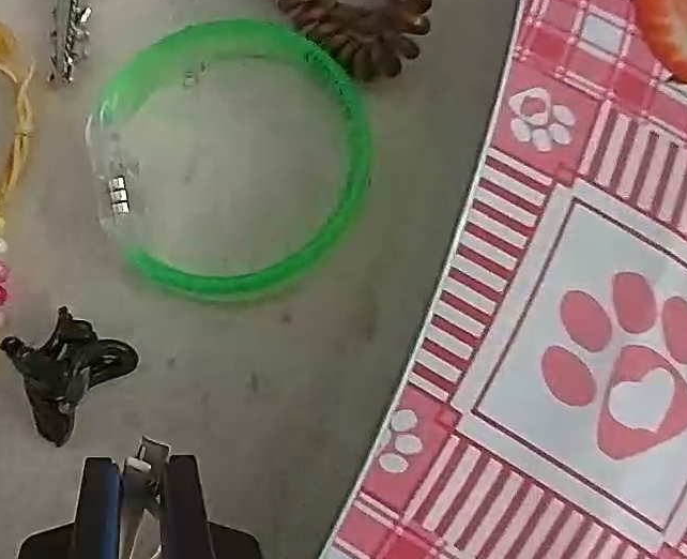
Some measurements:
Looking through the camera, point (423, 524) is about 15.8cm away.
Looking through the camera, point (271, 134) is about 17.5cm away.
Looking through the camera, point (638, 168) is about 16.9cm away.
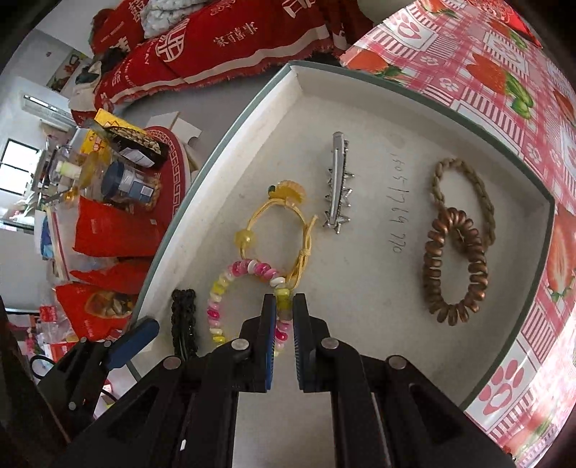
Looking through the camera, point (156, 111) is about 115.6cm away.
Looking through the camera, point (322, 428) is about 11.2cm away.
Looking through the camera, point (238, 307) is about 14.3cm away.
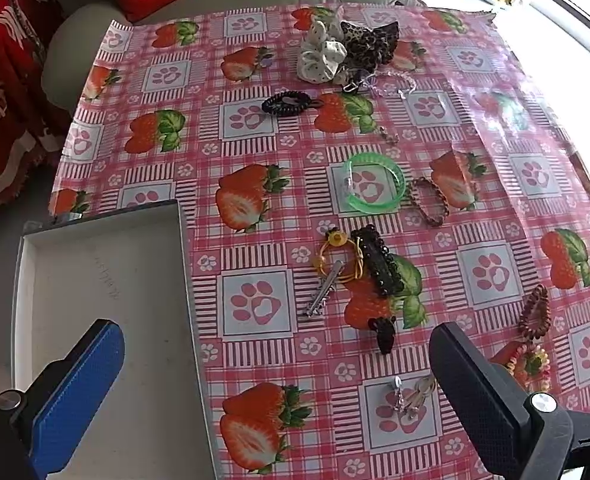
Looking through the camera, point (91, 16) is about 74.3cm away.
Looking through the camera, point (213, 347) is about 33.4cm away.
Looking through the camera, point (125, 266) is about 36.4cm away.
